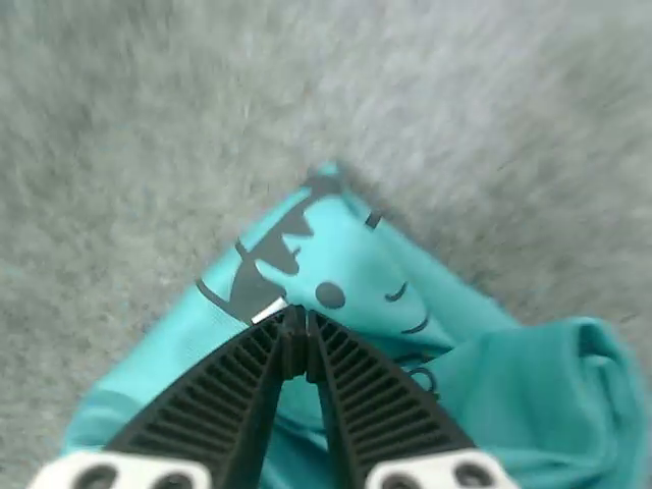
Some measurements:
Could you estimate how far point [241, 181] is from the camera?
approx. 18.1 centimetres
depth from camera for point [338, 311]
approx. 15.0 centimetres
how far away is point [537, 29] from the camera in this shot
approx. 18.4 centimetres
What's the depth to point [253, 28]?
approx. 17.6 centimetres
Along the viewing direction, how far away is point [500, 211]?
approx. 18.8 centimetres
